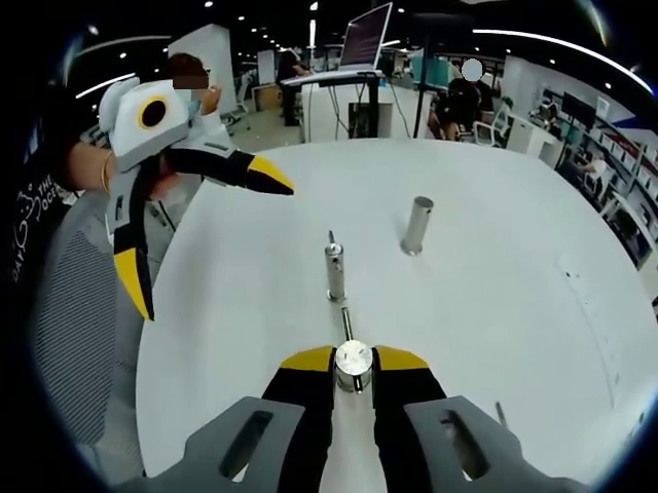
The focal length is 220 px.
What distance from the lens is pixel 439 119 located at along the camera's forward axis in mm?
1765

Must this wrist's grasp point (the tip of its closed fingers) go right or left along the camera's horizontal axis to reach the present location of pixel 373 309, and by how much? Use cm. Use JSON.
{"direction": "right", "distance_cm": 2.4}

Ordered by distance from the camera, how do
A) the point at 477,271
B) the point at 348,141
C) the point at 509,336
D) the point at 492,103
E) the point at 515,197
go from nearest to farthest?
the point at 509,336 < the point at 477,271 < the point at 515,197 < the point at 348,141 < the point at 492,103

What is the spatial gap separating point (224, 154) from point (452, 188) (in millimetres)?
346

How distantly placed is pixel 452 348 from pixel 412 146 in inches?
18.21

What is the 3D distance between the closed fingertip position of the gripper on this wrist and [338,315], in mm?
63

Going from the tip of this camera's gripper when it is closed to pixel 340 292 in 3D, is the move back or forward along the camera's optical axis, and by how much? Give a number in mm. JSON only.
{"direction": "forward", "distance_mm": 61}

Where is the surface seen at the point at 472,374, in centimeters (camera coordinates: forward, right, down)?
(14.1, 11.2, 10.7)

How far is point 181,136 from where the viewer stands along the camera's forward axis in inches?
5.33

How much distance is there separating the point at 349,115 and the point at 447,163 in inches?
65.09

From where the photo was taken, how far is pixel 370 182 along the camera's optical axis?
0.34m

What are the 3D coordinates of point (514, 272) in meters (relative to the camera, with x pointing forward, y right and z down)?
(0.211, 0.217, 0.028)

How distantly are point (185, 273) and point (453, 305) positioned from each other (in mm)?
305

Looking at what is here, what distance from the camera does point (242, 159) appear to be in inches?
6.56

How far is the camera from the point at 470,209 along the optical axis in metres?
0.30

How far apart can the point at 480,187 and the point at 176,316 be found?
20.27 inches

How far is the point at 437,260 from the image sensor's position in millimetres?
228

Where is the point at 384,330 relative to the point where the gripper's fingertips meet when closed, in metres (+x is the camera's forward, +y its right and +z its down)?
(0.052, 0.031, 0.007)

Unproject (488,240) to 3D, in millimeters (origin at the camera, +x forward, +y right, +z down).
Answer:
(249, 199, -13)

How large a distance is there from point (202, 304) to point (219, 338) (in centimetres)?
4.8

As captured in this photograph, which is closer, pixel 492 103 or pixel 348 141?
pixel 348 141

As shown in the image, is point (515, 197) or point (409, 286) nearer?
point (409, 286)

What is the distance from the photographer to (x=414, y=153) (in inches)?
17.09

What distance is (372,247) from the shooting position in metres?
0.24

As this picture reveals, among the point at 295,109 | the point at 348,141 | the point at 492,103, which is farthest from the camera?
the point at 295,109

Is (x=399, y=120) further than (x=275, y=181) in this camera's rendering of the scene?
Yes

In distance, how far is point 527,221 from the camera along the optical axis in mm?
283
